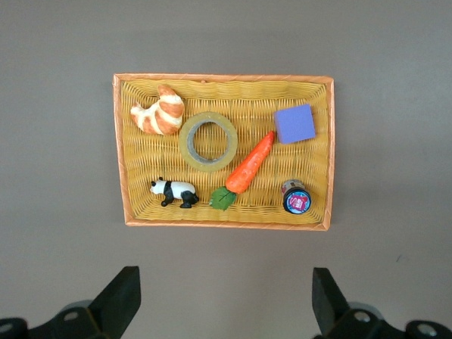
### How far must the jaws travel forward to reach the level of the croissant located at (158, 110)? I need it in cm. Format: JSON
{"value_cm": 39.6}

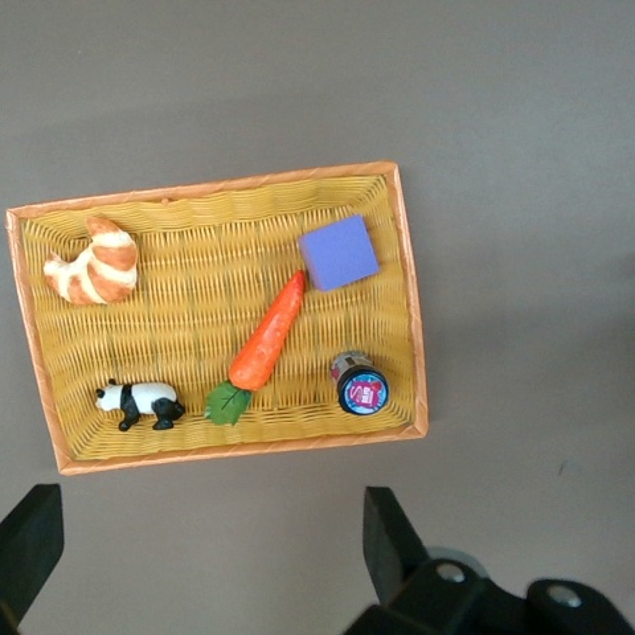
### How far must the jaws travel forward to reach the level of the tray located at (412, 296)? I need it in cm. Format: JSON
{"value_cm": 35.2}

